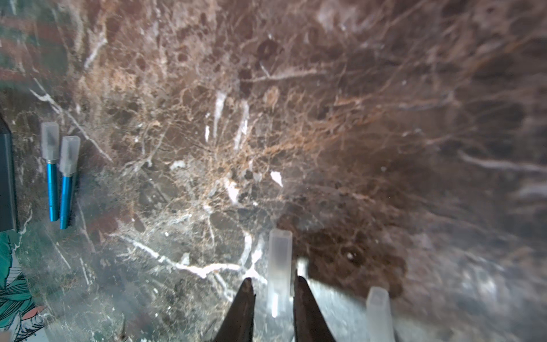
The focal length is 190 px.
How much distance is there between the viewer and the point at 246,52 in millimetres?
94

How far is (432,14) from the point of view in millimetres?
63

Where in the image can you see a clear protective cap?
(279, 261)

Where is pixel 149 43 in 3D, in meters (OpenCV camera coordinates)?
(-0.078, -0.075, 0.122)

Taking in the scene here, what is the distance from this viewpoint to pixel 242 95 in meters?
0.10

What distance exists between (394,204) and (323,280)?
49 millimetres

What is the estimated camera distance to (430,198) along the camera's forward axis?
7.1cm

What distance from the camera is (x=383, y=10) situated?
2.68 inches

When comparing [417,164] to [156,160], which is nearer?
[417,164]

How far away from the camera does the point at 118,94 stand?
147 millimetres

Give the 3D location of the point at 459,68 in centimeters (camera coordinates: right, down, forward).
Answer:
(5.8, -3.0, 6.2)

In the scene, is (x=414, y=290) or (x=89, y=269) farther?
(x=89, y=269)

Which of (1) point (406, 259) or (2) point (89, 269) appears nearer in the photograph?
(1) point (406, 259)

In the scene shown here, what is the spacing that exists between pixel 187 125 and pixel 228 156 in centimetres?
3.5

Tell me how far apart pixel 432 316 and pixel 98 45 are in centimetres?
25.4

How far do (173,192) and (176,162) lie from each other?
2.2cm

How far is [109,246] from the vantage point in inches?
8.08

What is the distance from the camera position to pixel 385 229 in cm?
8.0
